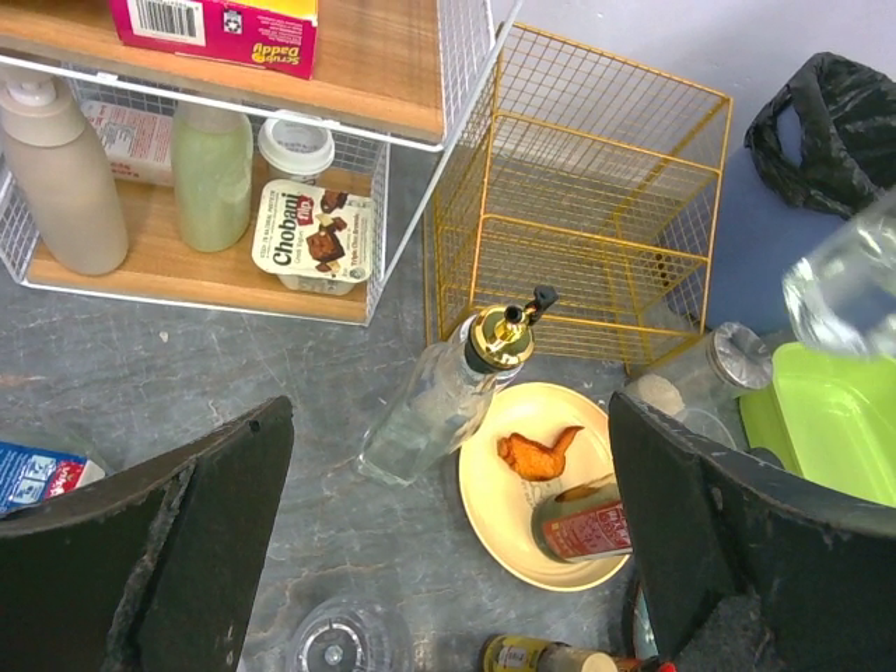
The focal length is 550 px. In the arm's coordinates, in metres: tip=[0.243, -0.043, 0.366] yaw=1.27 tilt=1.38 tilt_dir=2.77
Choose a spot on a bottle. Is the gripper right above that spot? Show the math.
Bottle: at (58, 161)
Spot straight below the gripper: (306, 563)
Offset right in the picture ≈ -0.210 m
Offset up in the picture ≈ 0.232 m
Picture right, in the arm's axes = (cos(yaw), sin(yaw)) = (cos(1.27), sin(1.27)) = (0.296, 0.955)
Picture up, in the arm's axes = (-sin(yaw), cos(yaw)) = (-0.955, 0.296)
Move = offset right × picture right + offset up × picture up = -0.210 × (0.296, 0.955) + 0.232 × (-0.955, 0.296) = (-0.284, -0.132) m
Goal = tip + move = (0.243, -0.043) + (-0.284, -0.132) = (-0.041, -0.175) m
Distance to move = √((-0.284)² + (-0.132)²) = 0.313 m
Lined up (within 0.02 m)? 0.313 ≥ 0.02, so no
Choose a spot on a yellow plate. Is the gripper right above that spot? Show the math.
Yellow plate: at (534, 409)
Spot straight below the gripper: (306, 563)
Offset right in the picture ≈ 0.213 m
Offset up in the picture ≈ 0.155 m
Picture right, in the arm's axes = (cos(yaw), sin(yaw)) = (cos(1.27), sin(1.27)) = (0.296, 0.955)
Picture up, in the arm's axes = (-sin(yaw), cos(yaw)) = (-0.955, 0.296)
Move = offset right × picture right + offset up × picture up = 0.213 × (0.296, 0.955) + 0.155 × (-0.955, 0.296) = (-0.085, 0.249) m
Goal = tip + move = (0.243, -0.043) + (-0.085, 0.249) = (0.158, 0.206) m
Distance to move = √((-0.085)² + 0.249²) = 0.263 m
Lined up (within 0.02 m)? 0.263 ≥ 0.02, so no
